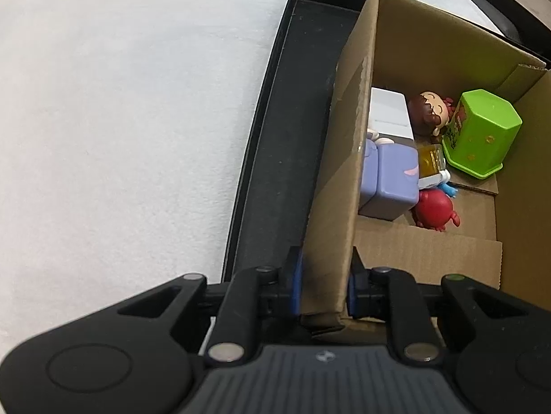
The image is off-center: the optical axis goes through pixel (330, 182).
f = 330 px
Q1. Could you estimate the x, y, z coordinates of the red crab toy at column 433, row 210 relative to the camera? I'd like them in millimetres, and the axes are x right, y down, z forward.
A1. [73, 24, 214]

